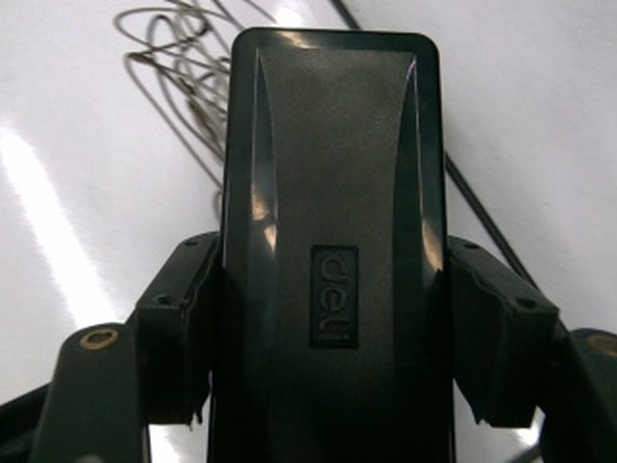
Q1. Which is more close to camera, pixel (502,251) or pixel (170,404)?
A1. pixel (170,404)

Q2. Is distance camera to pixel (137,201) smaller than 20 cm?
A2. yes

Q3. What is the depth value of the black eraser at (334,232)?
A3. 8.0 cm

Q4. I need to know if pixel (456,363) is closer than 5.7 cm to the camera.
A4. no

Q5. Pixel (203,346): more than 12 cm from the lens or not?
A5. no

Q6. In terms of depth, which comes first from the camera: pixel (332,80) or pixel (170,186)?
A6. pixel (332,80)

